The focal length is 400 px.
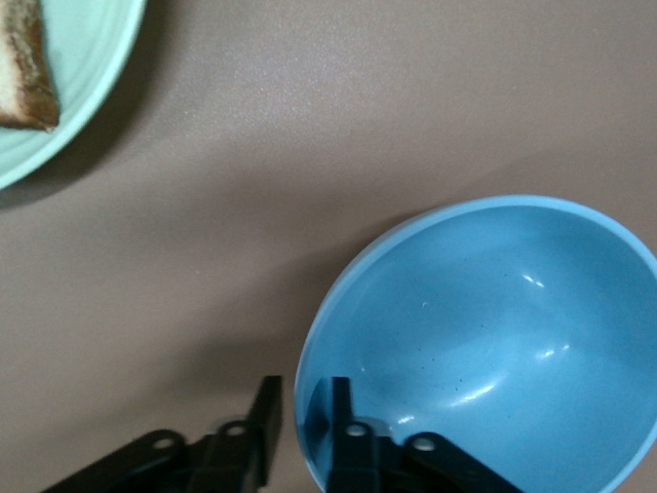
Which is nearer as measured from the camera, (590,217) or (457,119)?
(590,217)

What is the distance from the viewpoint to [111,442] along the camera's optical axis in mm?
179

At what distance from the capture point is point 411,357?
0.556 feet

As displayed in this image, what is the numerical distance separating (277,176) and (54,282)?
100mm

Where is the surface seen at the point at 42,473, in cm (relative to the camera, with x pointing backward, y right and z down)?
(-18.0, -13.2, 10.2)

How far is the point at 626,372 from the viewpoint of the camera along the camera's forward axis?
15.0cm

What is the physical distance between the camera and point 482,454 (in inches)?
6.72

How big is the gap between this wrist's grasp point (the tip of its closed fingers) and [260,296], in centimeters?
4.8

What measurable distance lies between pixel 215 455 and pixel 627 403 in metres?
0.15

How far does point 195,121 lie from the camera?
149 mm

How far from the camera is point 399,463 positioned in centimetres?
11.0

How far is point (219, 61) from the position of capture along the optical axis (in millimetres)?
144

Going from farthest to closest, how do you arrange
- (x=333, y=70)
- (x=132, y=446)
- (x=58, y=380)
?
1. (x=58, y=380)
2. (x=333, y=70)
3. (x=132, y=446)

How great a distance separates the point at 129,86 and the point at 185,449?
4.91 inches

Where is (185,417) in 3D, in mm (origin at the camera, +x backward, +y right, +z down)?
(-179, -66, 75)

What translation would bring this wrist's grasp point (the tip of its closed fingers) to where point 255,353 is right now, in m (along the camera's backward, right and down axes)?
(-0.010, -0.023, -0.017)

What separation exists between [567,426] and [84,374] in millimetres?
205

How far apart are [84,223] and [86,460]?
4.38 inches

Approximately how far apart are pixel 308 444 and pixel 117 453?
2.18 inches

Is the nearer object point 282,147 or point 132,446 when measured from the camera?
point 132,446

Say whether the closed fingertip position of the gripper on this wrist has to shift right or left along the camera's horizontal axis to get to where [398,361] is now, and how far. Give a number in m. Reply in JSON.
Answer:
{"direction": "right", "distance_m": 0.039}

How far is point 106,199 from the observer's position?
0.15 m

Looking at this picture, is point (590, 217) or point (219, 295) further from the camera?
point (219, 295)

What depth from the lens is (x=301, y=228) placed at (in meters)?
0.16

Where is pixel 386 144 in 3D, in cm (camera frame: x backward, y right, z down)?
(-15.7, 2.2, -4.2)

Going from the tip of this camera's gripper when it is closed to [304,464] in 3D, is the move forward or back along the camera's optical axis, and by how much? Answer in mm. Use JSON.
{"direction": "forward", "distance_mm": 27}

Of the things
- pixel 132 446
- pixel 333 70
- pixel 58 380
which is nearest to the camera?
pixel 132 446
